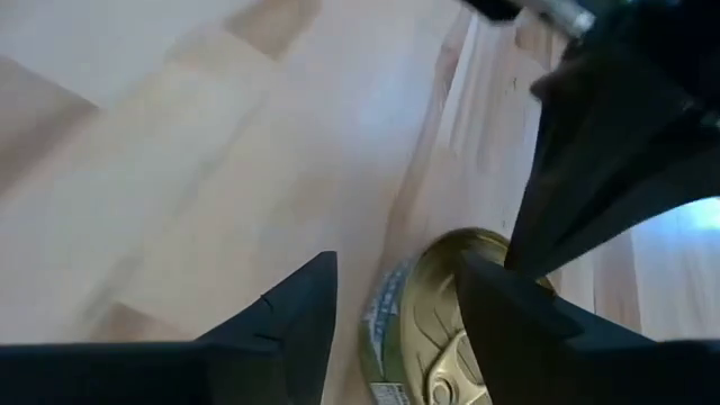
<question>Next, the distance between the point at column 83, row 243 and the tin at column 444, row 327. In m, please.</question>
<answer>0.123 m.</answer>
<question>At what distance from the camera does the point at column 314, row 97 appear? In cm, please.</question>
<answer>18.6 cm.</answer>
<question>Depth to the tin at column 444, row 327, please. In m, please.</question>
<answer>0.128 m.</answer>
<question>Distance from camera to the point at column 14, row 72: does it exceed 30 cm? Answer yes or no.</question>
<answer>No.</answer>
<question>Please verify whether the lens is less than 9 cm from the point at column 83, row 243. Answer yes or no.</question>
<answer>No.</answer>
